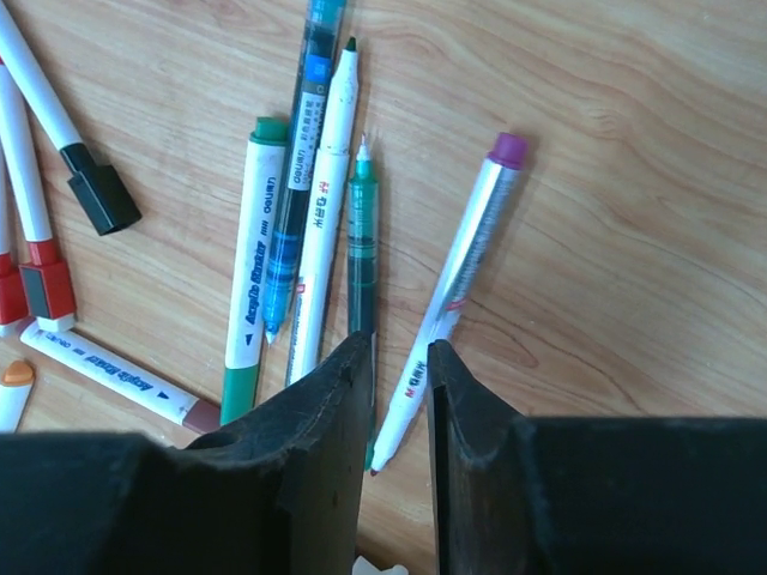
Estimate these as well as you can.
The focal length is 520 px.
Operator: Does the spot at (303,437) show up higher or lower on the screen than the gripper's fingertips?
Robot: In the photo, the spot at (303,437) appears lower than the gripper's fingertips.
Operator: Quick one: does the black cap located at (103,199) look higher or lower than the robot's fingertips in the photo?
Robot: In the photo, the black cap located at (103,199) appears higher than the robot's fingertips.
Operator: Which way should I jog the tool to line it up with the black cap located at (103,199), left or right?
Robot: That's left.
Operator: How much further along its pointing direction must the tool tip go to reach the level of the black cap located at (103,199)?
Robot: I'd say 6.1 centimetres.
